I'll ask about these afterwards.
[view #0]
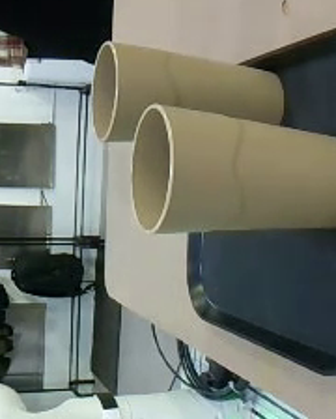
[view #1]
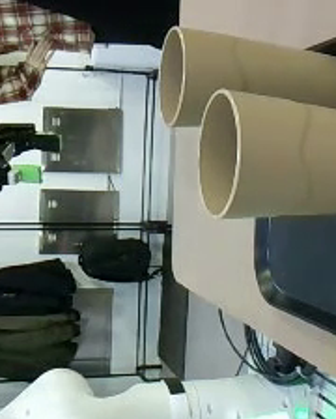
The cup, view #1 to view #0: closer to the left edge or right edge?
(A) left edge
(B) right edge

(A)

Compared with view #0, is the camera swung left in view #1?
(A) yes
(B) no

(A)

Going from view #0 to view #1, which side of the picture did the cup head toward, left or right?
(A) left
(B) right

(B)

